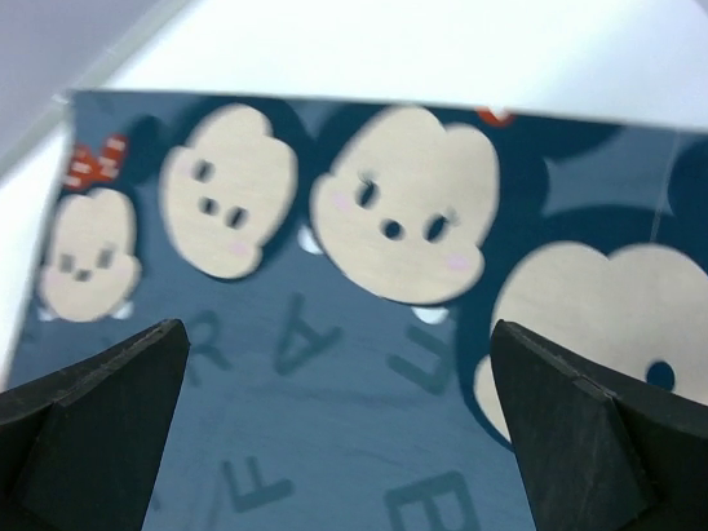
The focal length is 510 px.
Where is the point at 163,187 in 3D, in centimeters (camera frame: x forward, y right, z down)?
(45.1, -17.2, -7.0)

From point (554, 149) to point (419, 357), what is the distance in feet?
0.502

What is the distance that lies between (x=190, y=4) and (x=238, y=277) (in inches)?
11.00

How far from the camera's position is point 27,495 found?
0.244 feet

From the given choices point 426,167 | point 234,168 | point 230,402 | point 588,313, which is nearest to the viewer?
point 588,313

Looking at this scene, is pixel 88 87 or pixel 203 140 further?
pixel 88 87

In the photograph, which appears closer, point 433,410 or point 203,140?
point 433,410

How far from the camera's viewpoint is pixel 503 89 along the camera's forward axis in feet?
1.085

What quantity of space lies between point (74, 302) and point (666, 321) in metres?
0.483

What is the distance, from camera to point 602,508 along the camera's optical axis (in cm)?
8.7

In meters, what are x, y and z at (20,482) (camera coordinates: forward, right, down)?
(0.073, -0.049, 0.032)

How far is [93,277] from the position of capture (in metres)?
0.473

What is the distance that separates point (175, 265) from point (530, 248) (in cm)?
28.7

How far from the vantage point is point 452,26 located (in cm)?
35.3

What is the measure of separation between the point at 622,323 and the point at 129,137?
44.0cm

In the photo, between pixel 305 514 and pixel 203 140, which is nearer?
pixel 305 514

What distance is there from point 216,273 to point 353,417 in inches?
6.35

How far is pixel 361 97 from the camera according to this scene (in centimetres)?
37.6

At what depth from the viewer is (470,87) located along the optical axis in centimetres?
34.0

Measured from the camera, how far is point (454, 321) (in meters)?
0.323

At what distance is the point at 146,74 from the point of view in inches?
19.16

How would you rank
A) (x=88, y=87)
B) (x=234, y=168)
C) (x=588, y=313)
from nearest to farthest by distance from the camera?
1. (x=588, y=313)
2. (x=234, y=168)
3. (x=88, y=87)

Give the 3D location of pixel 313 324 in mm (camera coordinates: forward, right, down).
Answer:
(365, -29, 43)
